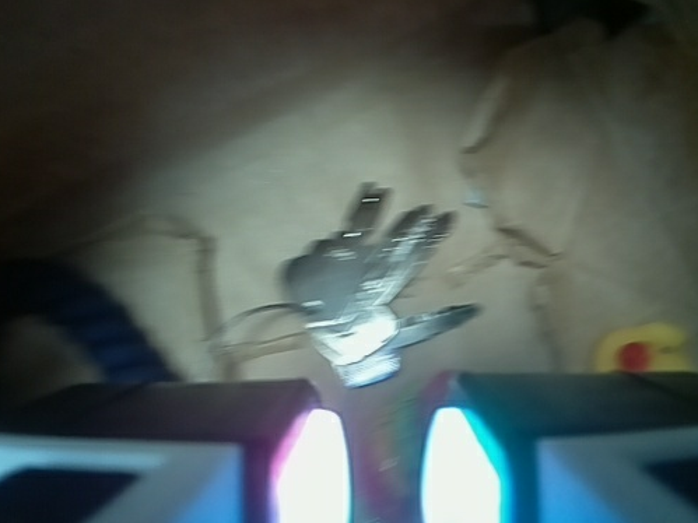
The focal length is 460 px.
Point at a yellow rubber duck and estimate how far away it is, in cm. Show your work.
Location: (649, 347)
Edge pixels: (597, 346), (681, 346)
Apparent span = 681 - 597 = 84 px
Actual span ≈ 2.9 cm
Depth = focal length × actual span / apparent span = 460 × 2.9 / 84 = 15.9 cm
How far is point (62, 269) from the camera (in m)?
0.16
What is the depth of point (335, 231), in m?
0.16
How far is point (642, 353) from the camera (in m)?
0.15
